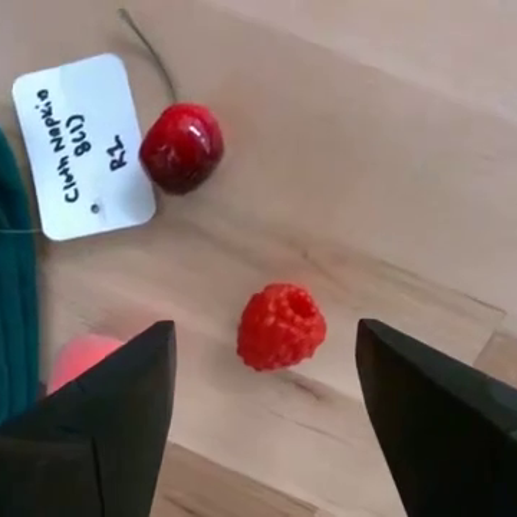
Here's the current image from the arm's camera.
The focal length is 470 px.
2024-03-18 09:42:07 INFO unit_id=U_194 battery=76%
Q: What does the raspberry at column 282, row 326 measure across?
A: 0.025 m
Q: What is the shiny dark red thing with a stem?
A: A cherry
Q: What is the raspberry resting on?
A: A wooden surface
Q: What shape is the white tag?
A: Rectangular with rounded corners
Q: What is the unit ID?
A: The unit ID is U_194.
